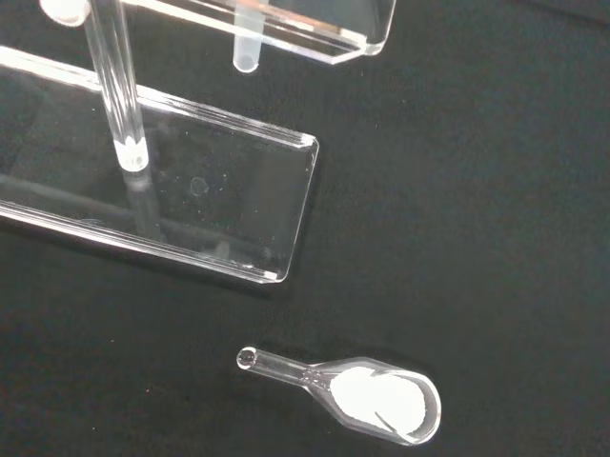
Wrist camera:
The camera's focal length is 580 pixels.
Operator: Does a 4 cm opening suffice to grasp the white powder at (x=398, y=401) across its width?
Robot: Yes.
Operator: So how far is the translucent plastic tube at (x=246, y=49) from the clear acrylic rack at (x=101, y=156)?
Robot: Looks like 14.4 cm.
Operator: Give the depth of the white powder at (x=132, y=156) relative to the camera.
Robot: Close to 31.5 cm.
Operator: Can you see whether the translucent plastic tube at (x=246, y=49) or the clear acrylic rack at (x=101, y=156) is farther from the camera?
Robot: The clear acrylic rack is further.
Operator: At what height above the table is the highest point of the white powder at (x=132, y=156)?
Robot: It reaches 3.1 cm.
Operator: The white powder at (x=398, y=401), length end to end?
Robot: I'd guess 5.1 cm.
